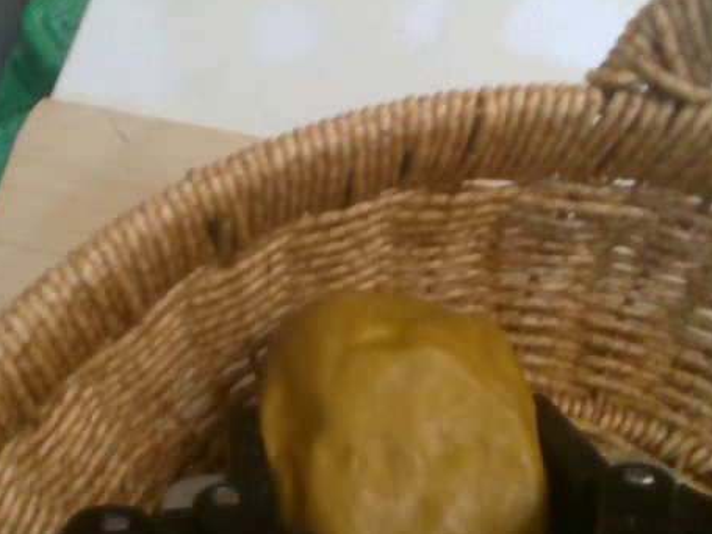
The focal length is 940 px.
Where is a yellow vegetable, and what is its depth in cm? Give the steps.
Pixel: (404, 450)
Endpoints: (266, 453), (537, 436)
Span in pixels = √((537 − 266)² + (453 − 436)²) = 272 px
Physical span ≈ 4.7 cm
Depth = focal length × physical span ÷ span in pixels = 940 × 4.7 ÷ 272 = 16.2 cm
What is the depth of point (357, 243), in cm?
20.6
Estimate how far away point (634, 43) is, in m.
0.18
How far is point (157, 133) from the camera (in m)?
0.27
